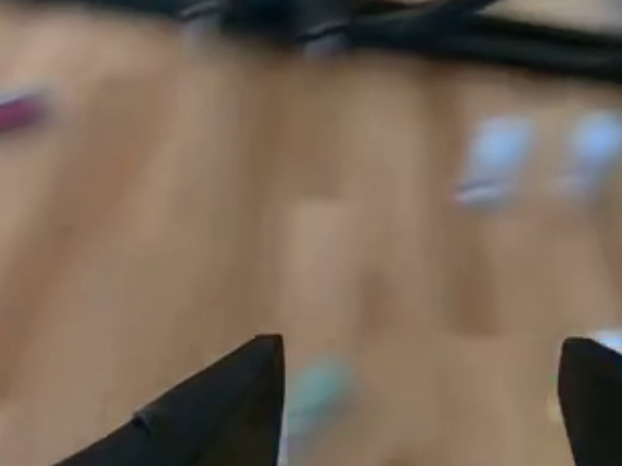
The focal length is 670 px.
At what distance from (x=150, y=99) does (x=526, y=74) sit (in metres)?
0.336

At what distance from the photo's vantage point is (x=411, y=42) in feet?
1.975

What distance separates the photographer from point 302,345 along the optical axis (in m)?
0.382

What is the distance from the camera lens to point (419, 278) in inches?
16.70

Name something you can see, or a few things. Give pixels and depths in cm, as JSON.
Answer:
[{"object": "small bottle", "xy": [315, 401], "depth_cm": 35.8}]

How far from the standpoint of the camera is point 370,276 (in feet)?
1.383

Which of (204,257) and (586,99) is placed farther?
(586,99)

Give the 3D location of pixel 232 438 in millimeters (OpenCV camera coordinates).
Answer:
(-9, 24, 77)

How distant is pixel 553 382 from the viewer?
37.9 centimetres

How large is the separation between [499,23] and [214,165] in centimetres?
32.7

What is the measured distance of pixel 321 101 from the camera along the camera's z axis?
21.33 inches

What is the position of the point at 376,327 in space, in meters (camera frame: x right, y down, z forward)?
(0.040, 0.057, 0.395)

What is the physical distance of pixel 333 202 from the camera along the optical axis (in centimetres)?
46.4

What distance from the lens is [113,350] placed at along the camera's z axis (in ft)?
1.210

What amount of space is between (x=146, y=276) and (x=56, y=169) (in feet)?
0.365

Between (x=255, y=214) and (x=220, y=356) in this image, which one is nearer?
(x=220, y=356)

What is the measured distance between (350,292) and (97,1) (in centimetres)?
36.2

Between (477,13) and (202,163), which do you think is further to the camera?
(477,13)
